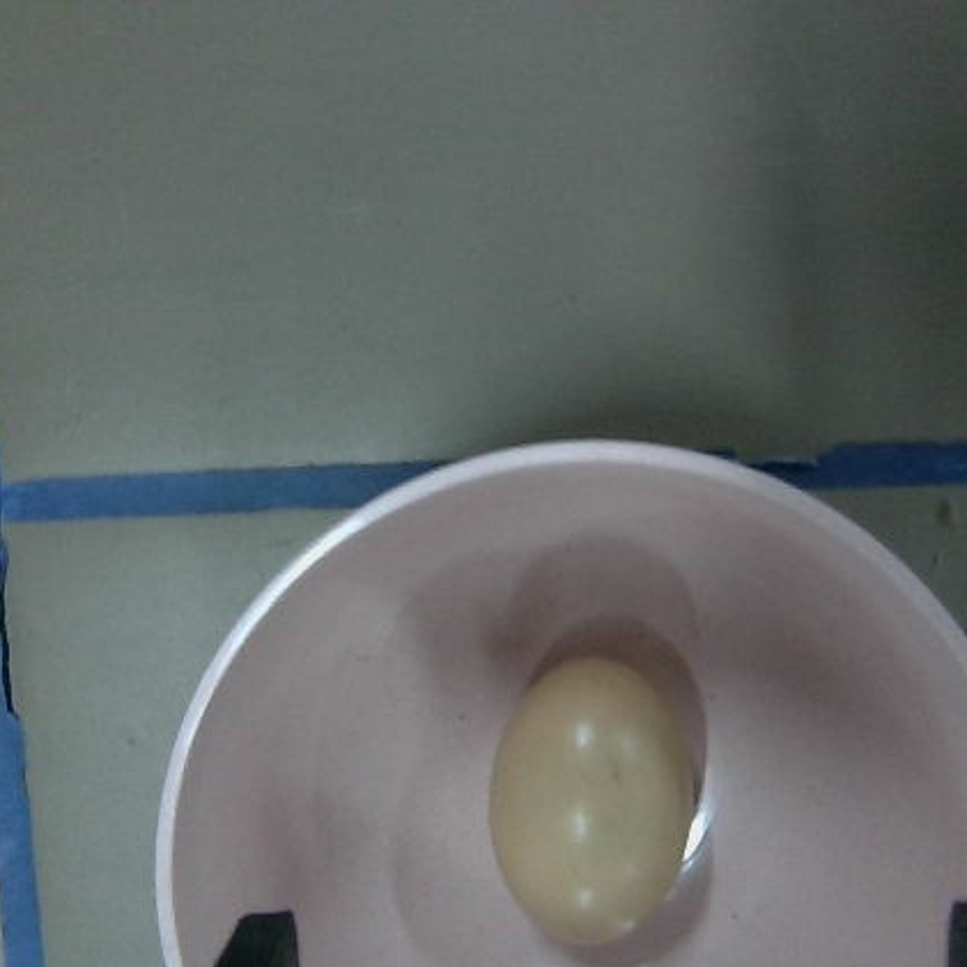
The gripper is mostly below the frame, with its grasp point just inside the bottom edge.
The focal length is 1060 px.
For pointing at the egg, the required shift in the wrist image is up.
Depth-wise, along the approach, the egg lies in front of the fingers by 4.6 cm.
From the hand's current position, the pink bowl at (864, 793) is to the right.
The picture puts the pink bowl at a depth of 20.9 cm.
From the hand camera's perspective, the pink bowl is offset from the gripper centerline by 0.5 cm up.
